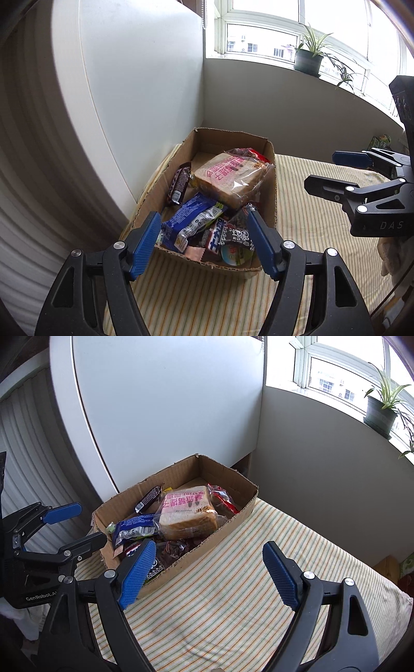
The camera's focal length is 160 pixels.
the blue wrapper located at (135, 526) vs the striped cloth located at (233, 594) depth delta (meters) ... 0.04
the dark bar located at (149, 499) camera range (meters) ... 0.28
direct distance the dark bar located at (149, 499)–the striped cloth located at (233, 594) (meters) ... 0.21
measured depth of the red-trimmed pack located at (222, 499) (meters) ... 0.24
depth excess of the point at (194, 407) over the point at (189, 507) (meters) ... 0.11
camera-to-point at (218, 476) distance (meters) ... 0.32
more distant of the point at (223, 482) / the point at (285, 543) ... point at (223, 482)
the red-trimmed pack located at (222, 499) → the point at (194, 407) length (meters) ... 0.25
